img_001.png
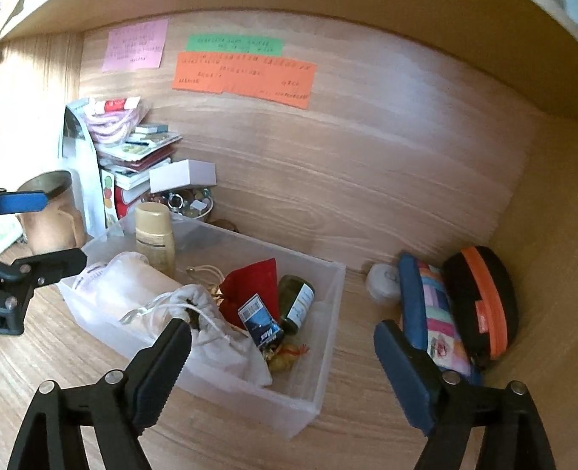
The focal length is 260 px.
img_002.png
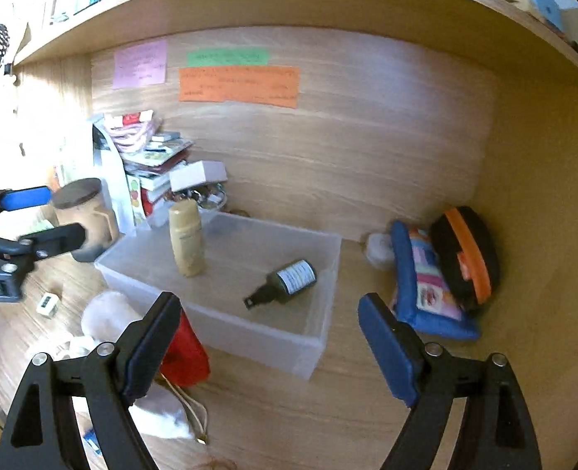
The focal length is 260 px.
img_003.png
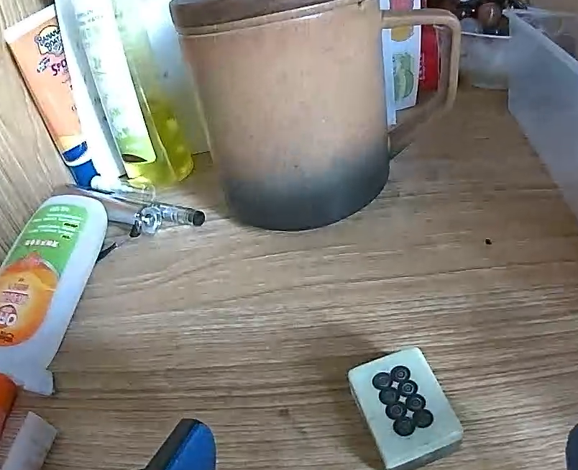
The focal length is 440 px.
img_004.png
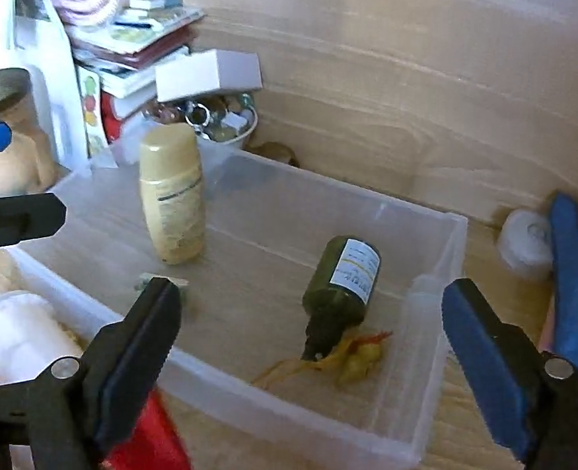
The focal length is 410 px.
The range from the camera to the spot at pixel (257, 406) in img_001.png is 15.9 cm.
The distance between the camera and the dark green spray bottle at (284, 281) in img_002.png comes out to 29.5 cm.
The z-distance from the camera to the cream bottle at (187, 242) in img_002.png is 30.3 cm.
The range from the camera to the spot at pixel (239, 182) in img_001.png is 38.3 cm.
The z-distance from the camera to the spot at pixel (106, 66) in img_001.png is 32.3 cm.
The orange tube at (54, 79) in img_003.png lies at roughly 25.6 cm from the camera.
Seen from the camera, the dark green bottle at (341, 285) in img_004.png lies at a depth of 24.6 cm.
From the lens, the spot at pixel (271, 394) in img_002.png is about 22.1 cm away.
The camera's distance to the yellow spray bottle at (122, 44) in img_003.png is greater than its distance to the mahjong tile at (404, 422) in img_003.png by 10.5 cm.
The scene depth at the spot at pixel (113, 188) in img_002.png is 35.0 cm.
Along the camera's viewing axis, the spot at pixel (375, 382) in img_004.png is 24.6 cm out.
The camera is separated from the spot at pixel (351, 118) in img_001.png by 30.4 cm.
